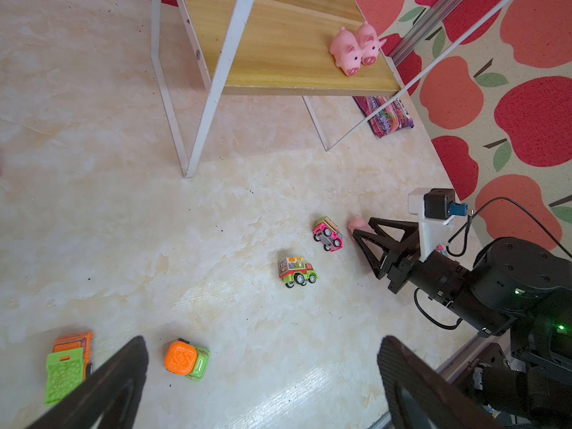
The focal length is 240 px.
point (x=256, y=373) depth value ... 0.299 metres
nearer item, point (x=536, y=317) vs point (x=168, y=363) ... Point (x=168, y=363)
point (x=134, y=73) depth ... 0.339 metres
